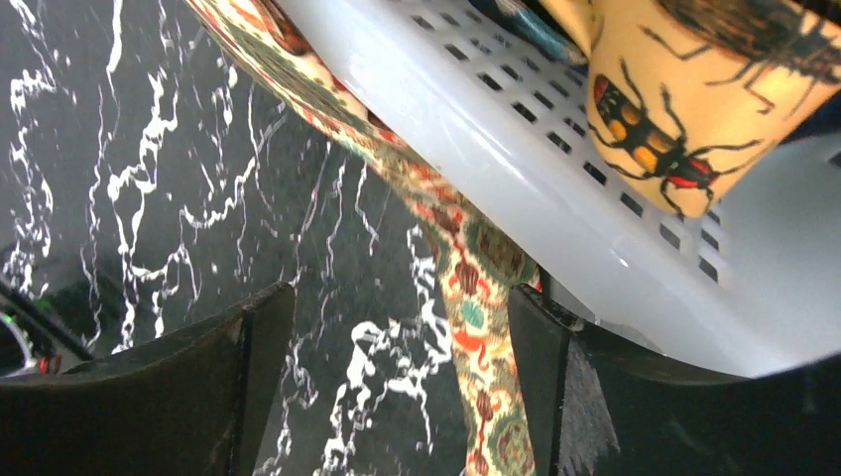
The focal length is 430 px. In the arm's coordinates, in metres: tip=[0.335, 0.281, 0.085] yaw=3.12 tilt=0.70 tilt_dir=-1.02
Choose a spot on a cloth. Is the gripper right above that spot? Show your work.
Cloth: at (483, 262)
Going straight down, the gripper lands at: (452, 248)
Error right in the image ≈ 0.014 m
Error up in the image ≈ -0.004 m
Image right, in the arm's axes = (cos(yaw), sin(yaw)) = (cos(3.12), sin(3.12)) = (-1.000, 0.022)
Image up, in the arm's axes = (-sin(yaw), cos(yaw)) = (-0.022, -1.000)
Move = error right · image right + error up · image up = 0.014 · (-1.000, 0.022) + (-0.004) · (-0.022, -1.000) = (-0.014, 0.004) m
New position = tip + move = (0.335, 0.281) + (-0.014, 0.004) = (0.321, 0.285) m
Distance to move = √((-0.014)² + 0.004²) = 0.015 m
Lined up (within 0.02 m)? 0.015 < 0.02, so yes
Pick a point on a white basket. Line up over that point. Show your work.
White basket: at (710, 288)
Going straight down, the gripper lands at: (452, 248)
Error right in the image ≈ 0.087 m
Error up in the image ≈ 0.022 m, ignoring height (the point only appears below the landing spot because of the viewpoint)
Image right, in the arm's axes = (cos(yaw), sin(yaw)) = (cos(3.12), sin(3.12)) = (-1.000, 0.022)
Image up, in the arm's axes = (-sin(yaw), cos(yaw)) = (-0.022, -1.000)
Move = error right · image right + error up · image up = 0.087 · (-1.000, 0.022) + 0.022 · (-0.022, -1.000) = (-0.087, -0.020) m
New position = tip + move = (0.335, 0.281) + (-0.087, -0.020) = (0.248, 0.261) m
Distance to move = √((-0.087)² + (-0.020)²) = 0.089 m
Lined up to begin with (within 0.02 m)? 0.089 ≥ 0.02, so no
